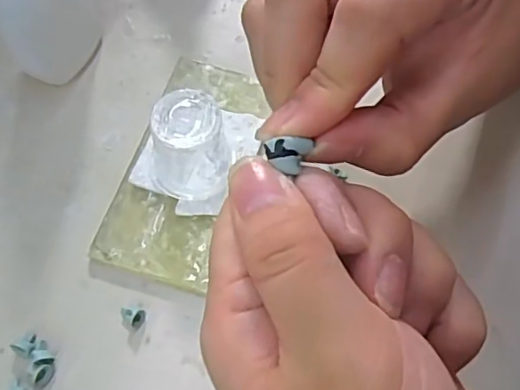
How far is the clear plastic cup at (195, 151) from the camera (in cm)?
23.2
